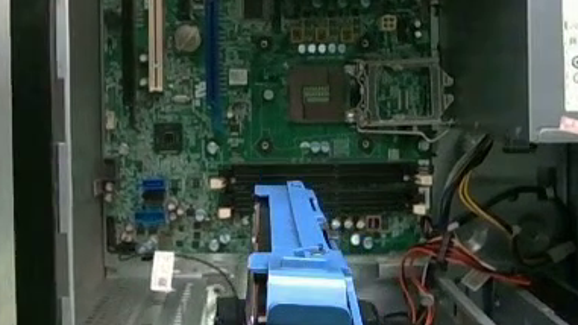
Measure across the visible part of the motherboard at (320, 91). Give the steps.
True span ~ 24.7 cm
Edges: (103, 91), (446, 91)
Apparent span = 446 - 103 = 343 px
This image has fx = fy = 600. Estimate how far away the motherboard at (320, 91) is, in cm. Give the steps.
Distance from the camera = focal length * true span / apparent span = 600 * 24.7 / 343 = 43.2 cm
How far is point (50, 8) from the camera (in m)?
0.290
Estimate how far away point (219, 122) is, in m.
0.443
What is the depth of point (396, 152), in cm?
44.6
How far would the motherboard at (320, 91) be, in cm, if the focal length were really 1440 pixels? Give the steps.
Distance from the camera = focal length * true span / apparent span = 1440 * 24.7 / 343 = 103.7 cm
